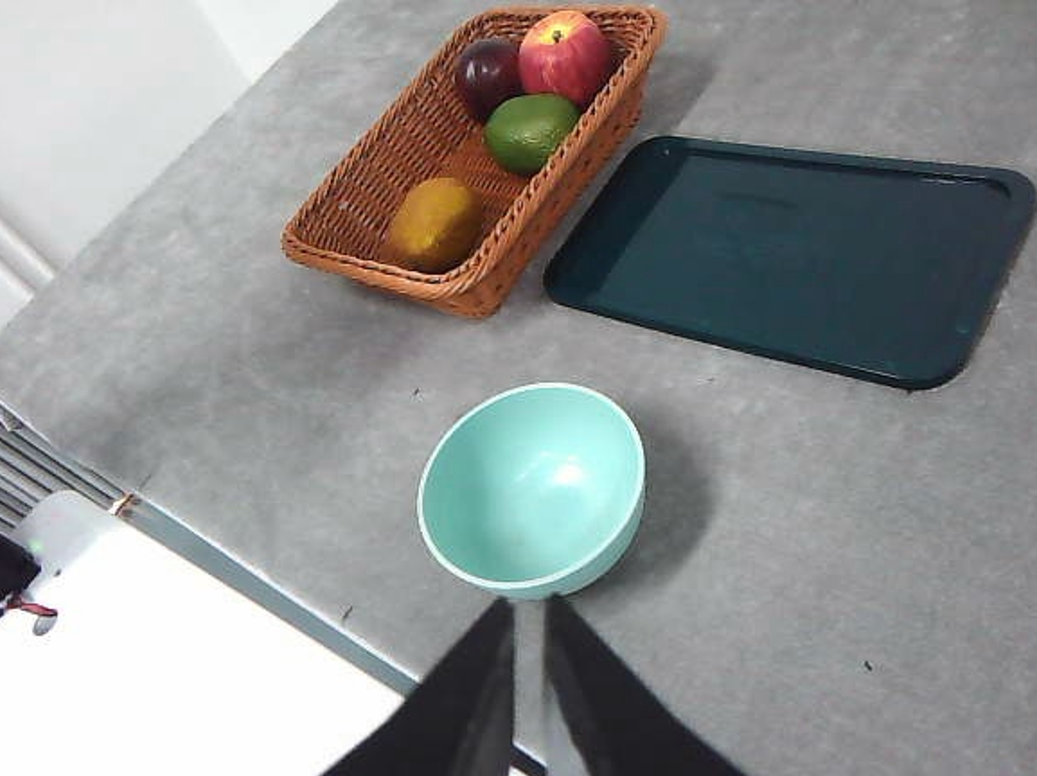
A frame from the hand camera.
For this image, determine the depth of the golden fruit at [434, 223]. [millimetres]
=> 561
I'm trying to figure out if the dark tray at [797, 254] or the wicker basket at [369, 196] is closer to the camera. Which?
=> dark tray
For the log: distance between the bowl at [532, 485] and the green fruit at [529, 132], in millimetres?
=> 267
